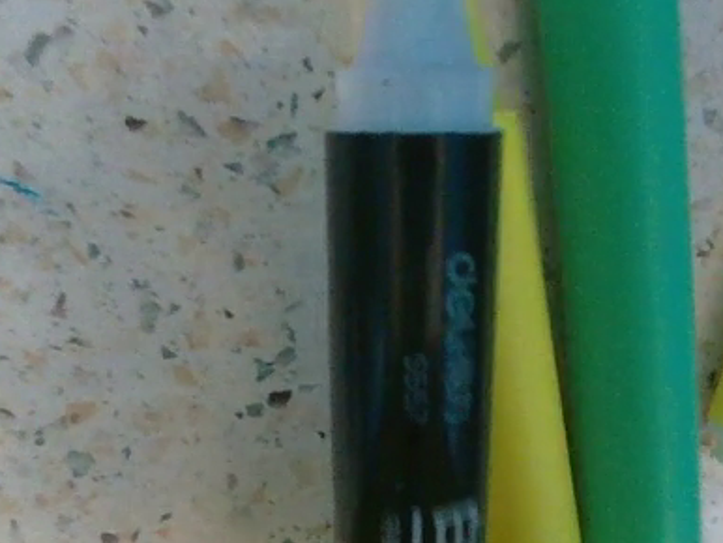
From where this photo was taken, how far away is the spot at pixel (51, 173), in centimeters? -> Maybe 8.1 cm.
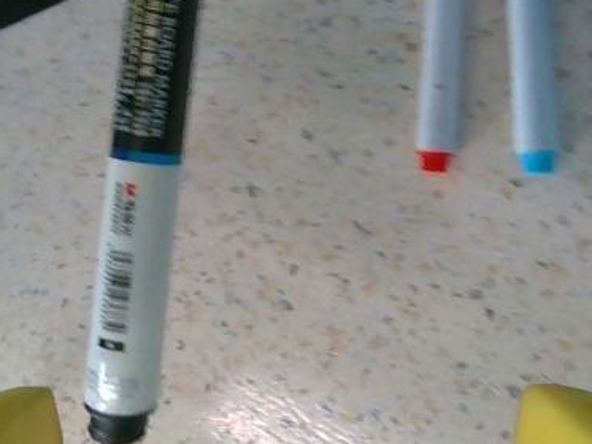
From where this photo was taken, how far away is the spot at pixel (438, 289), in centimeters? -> Maybe 17.5 cm.
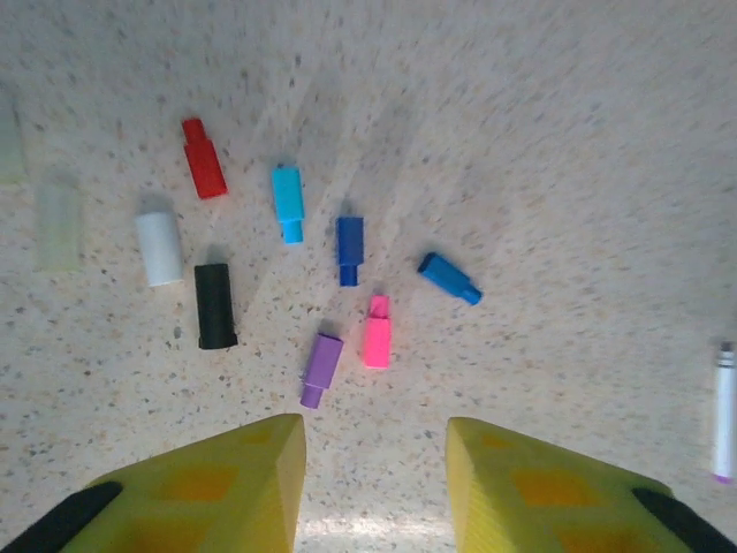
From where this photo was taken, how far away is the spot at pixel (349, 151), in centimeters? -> Maybe 22.3 cm.
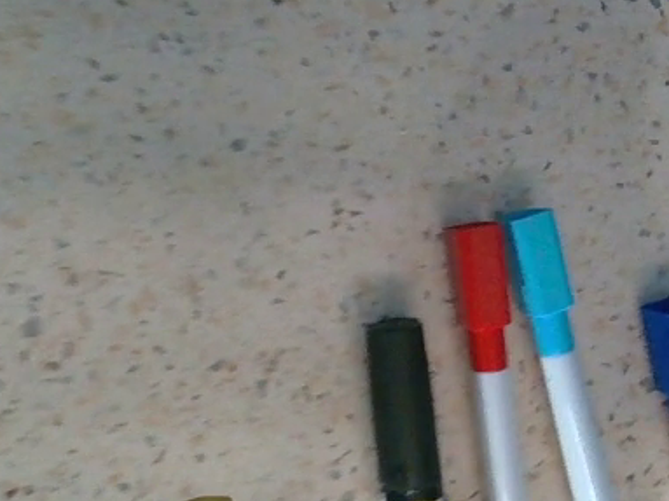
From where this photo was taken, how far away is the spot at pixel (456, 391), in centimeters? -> Maybe 16.9 cm.
